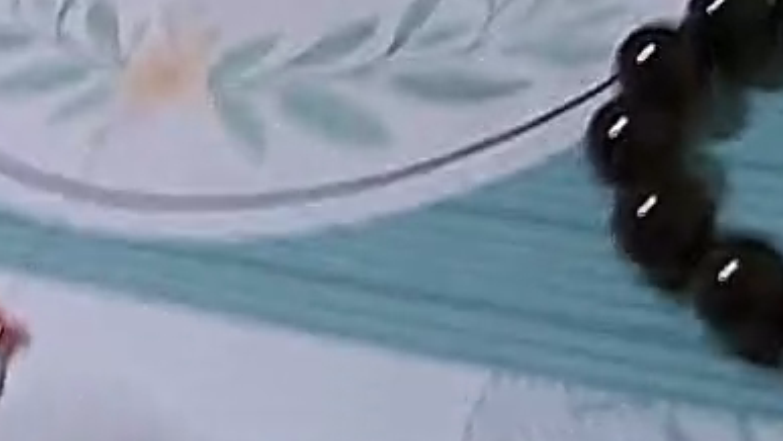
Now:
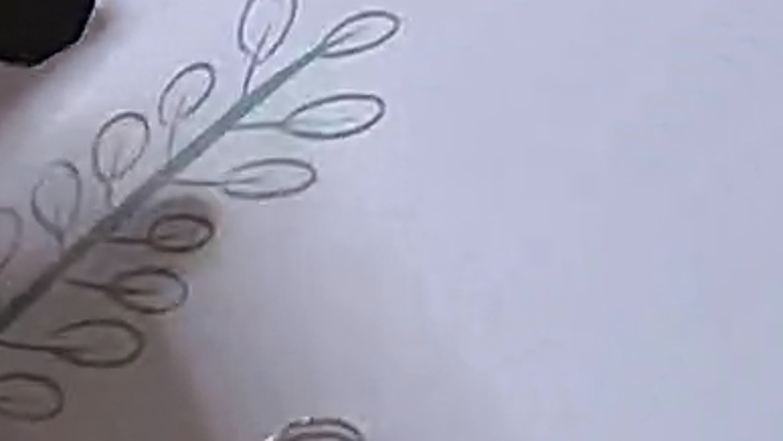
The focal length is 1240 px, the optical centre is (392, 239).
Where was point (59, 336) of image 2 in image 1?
out of view
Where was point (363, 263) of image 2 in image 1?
out of view
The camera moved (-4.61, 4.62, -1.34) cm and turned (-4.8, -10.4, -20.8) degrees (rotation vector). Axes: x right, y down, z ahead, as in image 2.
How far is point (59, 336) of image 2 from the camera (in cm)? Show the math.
Match in image 1: out of view, so can't triangulate
Estimated depth ≈ 16.9 cm
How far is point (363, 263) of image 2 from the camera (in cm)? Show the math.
Match in image 1: out of view, so can't triangulate
Estimated depth ≈ 17.0 cm
